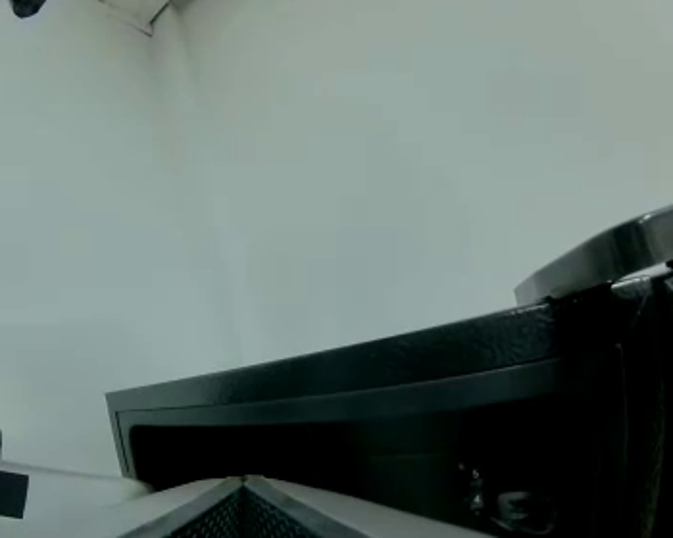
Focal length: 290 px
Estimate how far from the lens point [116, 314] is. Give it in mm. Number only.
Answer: 497
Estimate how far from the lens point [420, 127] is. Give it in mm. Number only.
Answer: 600
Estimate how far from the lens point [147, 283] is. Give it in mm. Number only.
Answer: 602
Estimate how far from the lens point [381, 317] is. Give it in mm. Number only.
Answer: 572
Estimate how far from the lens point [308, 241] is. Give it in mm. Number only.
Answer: 651
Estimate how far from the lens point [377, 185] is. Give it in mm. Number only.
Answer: 615
